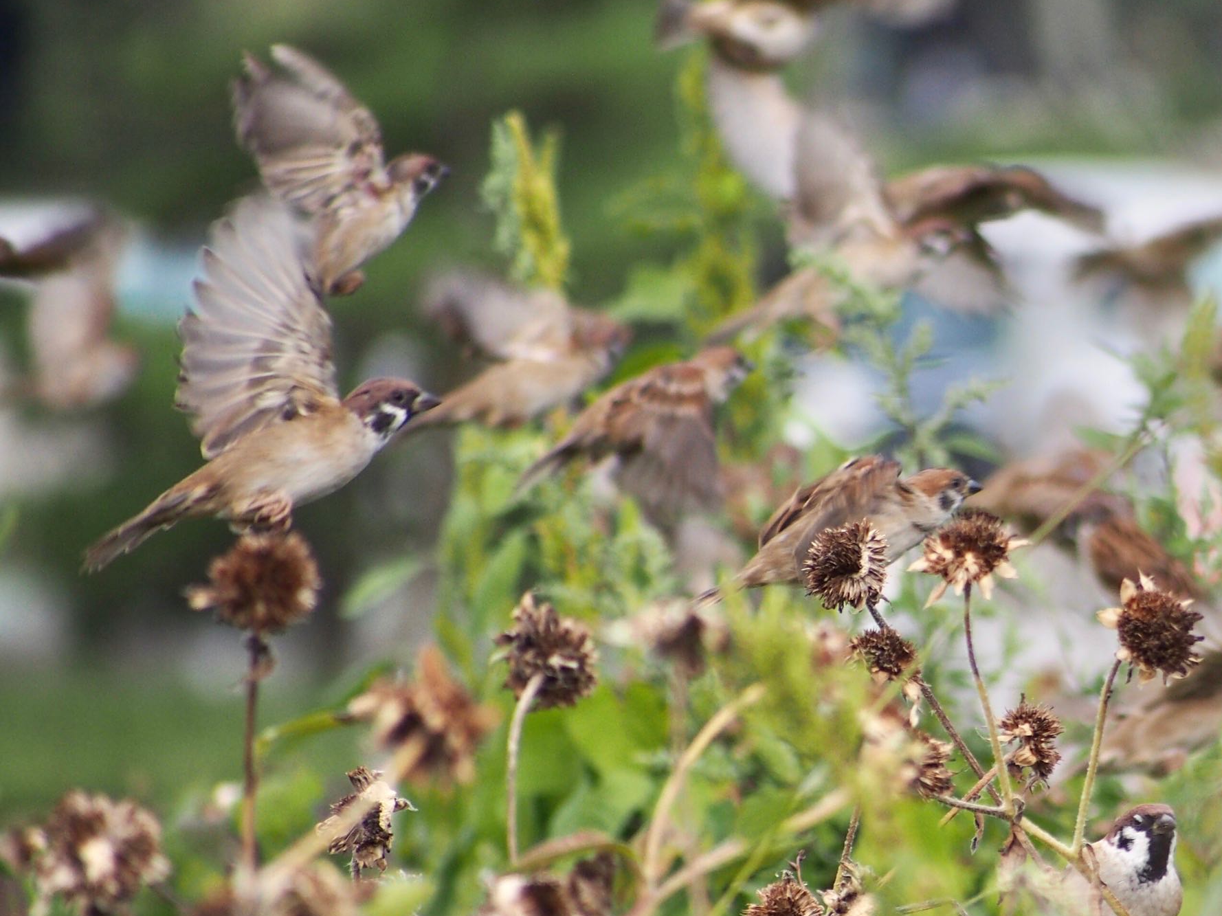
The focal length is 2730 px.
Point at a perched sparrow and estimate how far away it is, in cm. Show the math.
Location: (265, 389)
Edges: (242, 528), (293, 215)
Span in pixels = √((293 - 242)² + (528 - 215)²) = 317 px
Real span ≈ 12.7 cm
Depth = focal length × real span / span in pixels = 2730 × 12.7 / 317 = 109.4 cm
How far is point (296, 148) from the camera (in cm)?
129.9
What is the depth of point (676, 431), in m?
1.346
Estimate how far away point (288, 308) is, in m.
1.097
